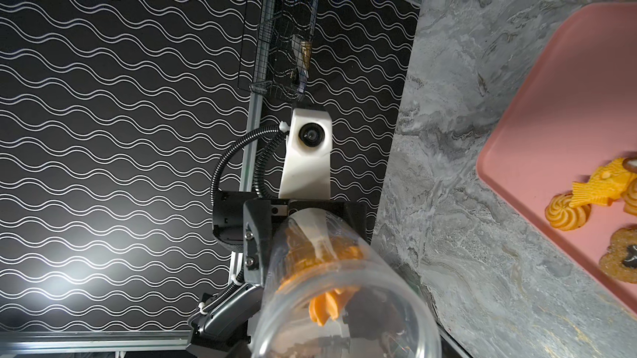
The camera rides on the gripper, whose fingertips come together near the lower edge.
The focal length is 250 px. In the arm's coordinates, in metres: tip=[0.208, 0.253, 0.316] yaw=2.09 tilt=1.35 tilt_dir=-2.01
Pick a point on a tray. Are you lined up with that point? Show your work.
Tray: pixel (574, 114)
Going straight down, the gripper lands: right of the image
Error right in the image: about -0.001 m
Error up in the image: about 0.236 m
Image right, in the arm's axes = (cos(yaw), sin(yaw)) = (cos(2.09), sin(2.09)) = (-0.496, 0.868)
Image up, in the arm's axes = (-sin(yaw), cos(yaw)) = (-0.868, -0.496)
Move = error right * image right + error up * image up = -0.001 * (-0.496, 0.868) + 0.236 * (-0.868, -0.496) = (-0.204, -0.118) m
Goal = tip + move = (0.208, 0.253) + (-0.204, -0.118) = (0.004, 0.135) m
Distance to move = sqrt((-0.204)^2 + (-0.118)^2) = 0.236 m
Lined up (within 0.02 m)? 0.236 >= 0.02, so no
